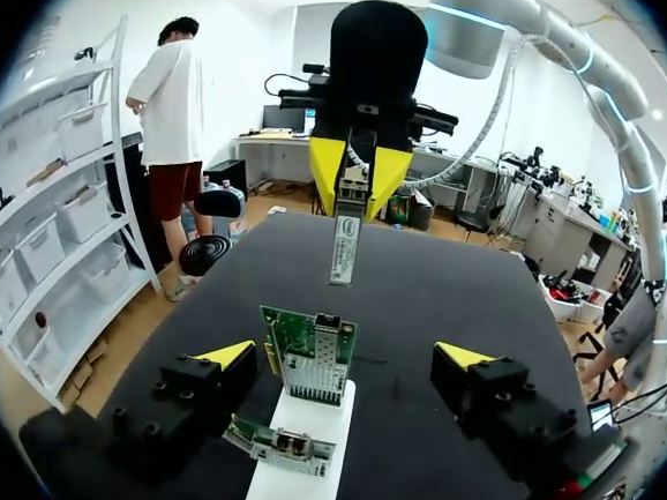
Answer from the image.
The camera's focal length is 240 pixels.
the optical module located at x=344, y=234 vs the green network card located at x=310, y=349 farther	the green network card
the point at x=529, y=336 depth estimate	29 cm
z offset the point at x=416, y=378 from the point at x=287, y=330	10 cm
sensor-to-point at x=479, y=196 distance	234 cm
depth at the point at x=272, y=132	263 cm
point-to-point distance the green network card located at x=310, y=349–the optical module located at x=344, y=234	9 cm
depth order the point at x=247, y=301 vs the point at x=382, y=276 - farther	the point at x=382, y=276
